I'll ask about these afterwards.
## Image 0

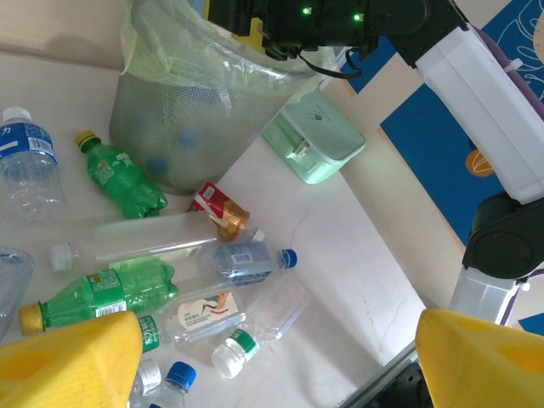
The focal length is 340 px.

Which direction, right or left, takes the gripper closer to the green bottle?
left
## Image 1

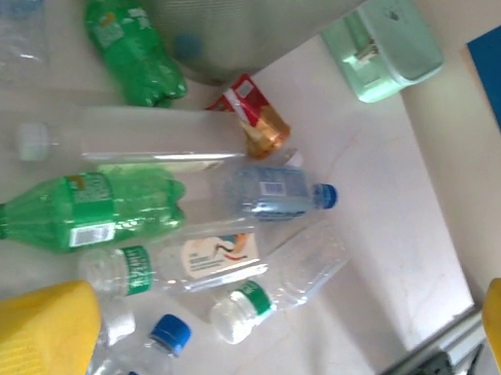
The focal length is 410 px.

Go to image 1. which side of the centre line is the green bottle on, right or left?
left
